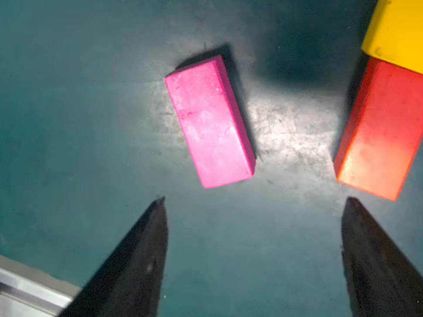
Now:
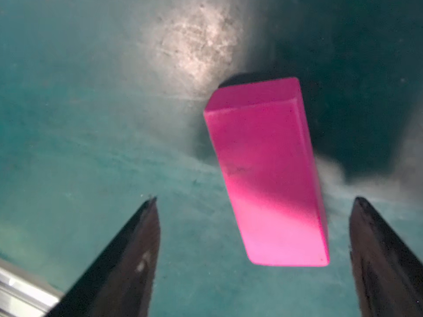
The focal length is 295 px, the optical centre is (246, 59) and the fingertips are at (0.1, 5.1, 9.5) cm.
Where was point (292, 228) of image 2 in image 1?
[228, 152]
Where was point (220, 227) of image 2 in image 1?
[183, 172]
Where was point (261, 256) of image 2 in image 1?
[211, 180]
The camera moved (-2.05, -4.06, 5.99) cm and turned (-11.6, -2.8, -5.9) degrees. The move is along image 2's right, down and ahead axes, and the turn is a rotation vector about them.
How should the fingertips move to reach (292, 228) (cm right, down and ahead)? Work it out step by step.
Match in image 1: (228, 152)
Lens distortion: small
Corrected for the turn = (228, 152) rotated by (11.6, 2.8, 5.9) degrees = (237, 88)
Parallax in y = 88 − 228 = -140 px
Pixels from centre = 88 − 59 = 29 px
Depth = (focal length × move down − pixels from centre × move ahead) ÷ parallax = (295 × (-4.06) − 29 × 5.99) ÷ (-140) = (-1197.7 − 173.71) ÷ (-140) = -1371.41 ÷ (-140) = 9.8 cm
Right of the camera ≈ 1.5 cm
Down from the camera ≈ 5.3 cm
Offset = (right, down, depth) − fingertips = (1.5, 5.3, 9.8) − (0.1, 5.1, 9.5) = (1.4, 0.2, 0.3) cm
Is that point where the fingertips would close? yes
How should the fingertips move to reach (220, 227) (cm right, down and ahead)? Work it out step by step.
Match in image 1: (183, 172)
Lens distortion: small
Corrected for the turn = (183, 172) rotated by (11.6, 2.8, 5.9) degrees = (193, 101)
Parallax in y = 101 − 227 = -126 px
Pixels from centre = 101 − 59 = 42 px
Depth = (focal length × move down − pixels from centre × move ahead) ÷ parallax = (295 × (-4.06) − 42 × 5.99) ÷ (-126) = (-1197.7 − 251.58) ÷ (-126) = -1449.28 ÷ (-126) = 11.5 cm
Right of the camera ≈ -1.1 cm
Down from the camera ≈ 6.1 cm
Offset = (right, down, depth) − fingertips = (-1.1, 6.1, 11.5) − (0.1, 5.1, 9.5) = (-1.2, 1.0, 2.0) cm
Is that point where the fingertips would close? no
